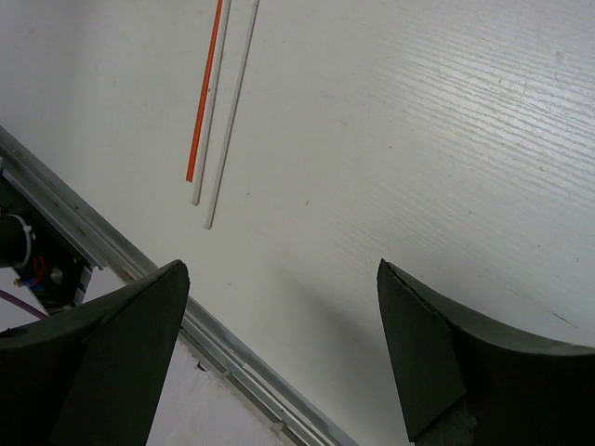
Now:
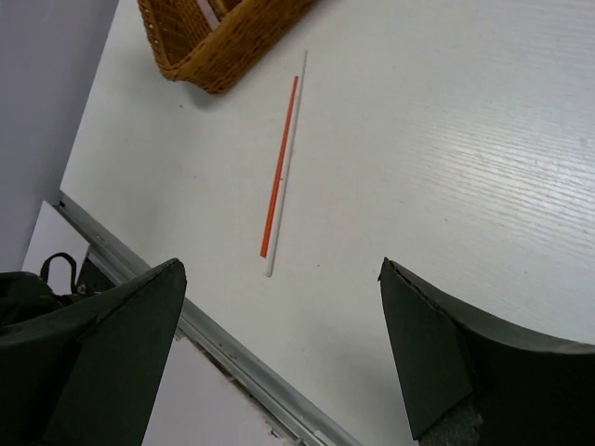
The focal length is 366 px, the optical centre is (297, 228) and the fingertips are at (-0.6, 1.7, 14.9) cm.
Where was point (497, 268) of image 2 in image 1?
[440, 205]
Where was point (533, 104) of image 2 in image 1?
[507, 3]
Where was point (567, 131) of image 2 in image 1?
[542, 42]
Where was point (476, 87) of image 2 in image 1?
out of view
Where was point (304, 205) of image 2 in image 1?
[235, 122]
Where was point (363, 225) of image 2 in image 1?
[299, 149]
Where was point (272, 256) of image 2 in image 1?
[199, 181]
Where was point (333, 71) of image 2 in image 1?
out of view
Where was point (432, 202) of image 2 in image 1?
[378, 124]
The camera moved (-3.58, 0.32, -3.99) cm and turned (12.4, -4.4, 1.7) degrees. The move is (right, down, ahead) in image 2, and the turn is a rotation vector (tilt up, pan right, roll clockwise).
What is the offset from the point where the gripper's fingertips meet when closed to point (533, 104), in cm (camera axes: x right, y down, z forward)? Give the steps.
Same point in image 1: (507, 3)
Lens distortion: small
With the camera's turn undone = (507, 3) rotated by (-12.4, 4.4, -1.7) degrees = (516, 88)
Disparity in x = 516 - 533 = -17 px
Pixels from centre = 516 - 297 = 219 px
Depth = (focal length * move right - pixels from centre * move ahead) / disparity = (366 * (-3.58) - 219 * (-3.99)) / (-17) = (-1310.28 - (-873.81)) / (-17) = -436.47 / (-17) = 25.7 cm
Right of the camera: about 16.8 cm
Down from the camera: about -8.8 cm
Offset = (right, down, depth) - fingertips = (16.8, -8.8, 25.7) - (-0.6, 1.7, 14.9) = (17.4, -10.5, 10.8) cm
Would closing now pinch that exact spot? no
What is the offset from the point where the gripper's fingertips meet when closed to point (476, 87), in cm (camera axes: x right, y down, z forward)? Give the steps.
Same point in image 1: out of view, so can't triangulate
Depth: about 28.1 cm
Right of the camera: about 13.9 cm
Down from the camera: about -11.0 cm
Offset = (right, down, depth) - fingertips = (13.9, -11.0, 28.1) - (-0.6, 1.7, 14.9) = (14.5, -12.7, 13.2) cm
Would closing now pinch that exact spot? no
